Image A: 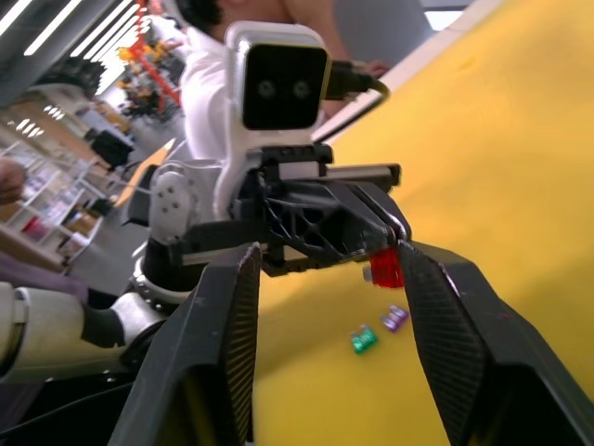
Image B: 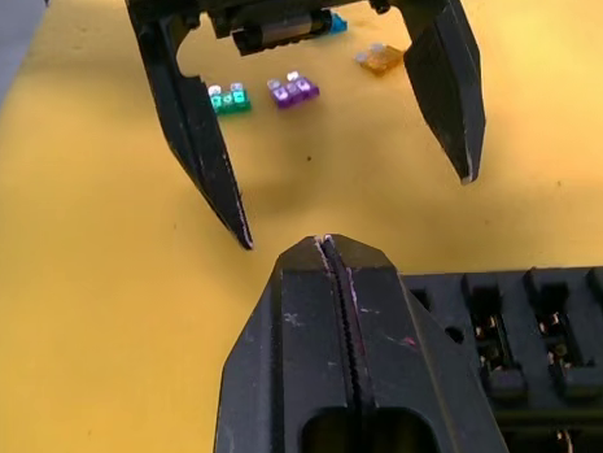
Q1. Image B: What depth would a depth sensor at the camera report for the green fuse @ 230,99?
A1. 23.3 centimetres

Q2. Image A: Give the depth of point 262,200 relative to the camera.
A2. 17.0 centimetres

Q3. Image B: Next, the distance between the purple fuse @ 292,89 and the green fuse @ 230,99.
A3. 2.9 centimetres

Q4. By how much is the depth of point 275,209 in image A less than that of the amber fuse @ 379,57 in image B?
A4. 9.2 centimetres

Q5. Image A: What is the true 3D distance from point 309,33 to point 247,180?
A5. 8.1 centimetres

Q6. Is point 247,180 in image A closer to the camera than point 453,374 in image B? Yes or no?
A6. no

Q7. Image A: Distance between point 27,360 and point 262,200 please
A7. 22.6 centimetres

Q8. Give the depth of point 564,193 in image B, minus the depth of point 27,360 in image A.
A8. -5.8 centimetres

